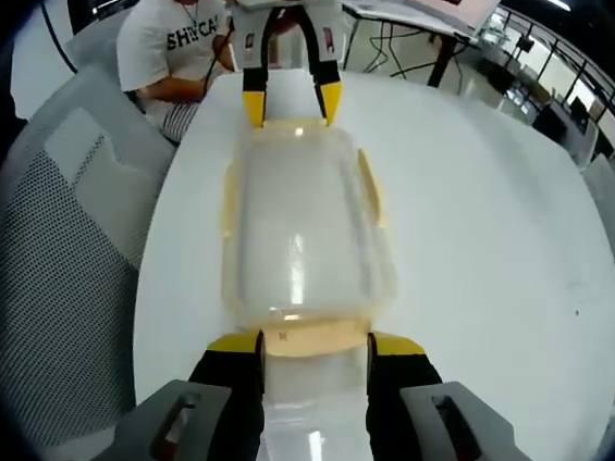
1. How far off is the spot at (328,390) from whoever took this picture? No need to be exact. Don't use digits.
fourteen centimetres
2. Which is at a greater distance from the camera, the spot at (355,249) or the spot at (443,72)?
the spot at (443,72)
3. Tell me which of the spot at (295,412) and the spot at (238,266) sits nearer to the lens.
the spot at (295,412)
4. what is distance of the spot at (401,263) to the camera
No need to be exact. Don't use digits.
nineteen centimetres
5. Estimate the distance that separates the spot at (295,412) and the spot at (328,390). No need to be exact. Don't use digits.
three centimetres
6. The spot at (365,408) is how far from the camera? No need to be exact. Don't use digits.
thirteen centimetres
